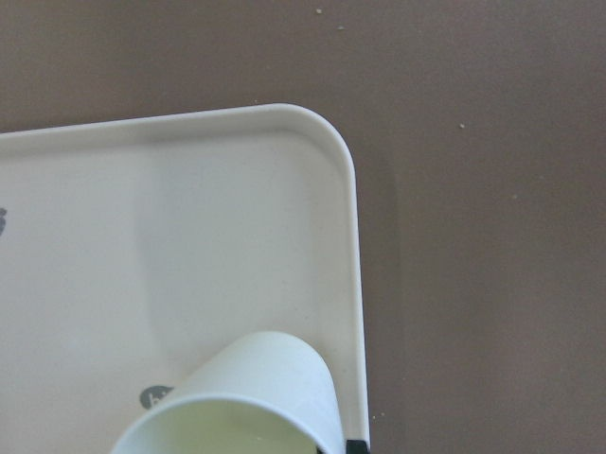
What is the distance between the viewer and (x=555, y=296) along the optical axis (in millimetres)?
187

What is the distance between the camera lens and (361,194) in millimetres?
201

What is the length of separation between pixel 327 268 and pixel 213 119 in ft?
0.289

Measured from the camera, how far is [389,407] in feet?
0.670

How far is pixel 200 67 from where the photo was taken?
214 mm

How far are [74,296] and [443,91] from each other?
211 mm

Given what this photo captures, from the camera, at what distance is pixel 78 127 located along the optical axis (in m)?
0.222

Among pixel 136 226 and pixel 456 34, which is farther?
pixel 136 226

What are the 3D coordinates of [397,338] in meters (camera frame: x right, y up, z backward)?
(0.043, -0.052, -0.202)

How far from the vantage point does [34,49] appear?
232mm

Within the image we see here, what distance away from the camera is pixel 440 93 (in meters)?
0.192

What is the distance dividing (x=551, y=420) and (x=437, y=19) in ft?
0.597

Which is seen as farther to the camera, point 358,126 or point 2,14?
point 2,14

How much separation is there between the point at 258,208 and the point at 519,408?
0.148 metres

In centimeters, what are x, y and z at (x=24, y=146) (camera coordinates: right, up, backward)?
(-14.9, 4.2, -23.2)

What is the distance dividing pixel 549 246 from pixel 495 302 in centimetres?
3.3

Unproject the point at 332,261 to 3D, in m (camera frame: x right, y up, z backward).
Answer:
(0.013, -0.017, -0.204)

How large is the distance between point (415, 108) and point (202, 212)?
11.2cm

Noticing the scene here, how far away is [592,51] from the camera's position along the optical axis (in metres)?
0.179

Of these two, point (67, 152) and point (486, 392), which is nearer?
point (486, 392)

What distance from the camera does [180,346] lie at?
0.222 metres
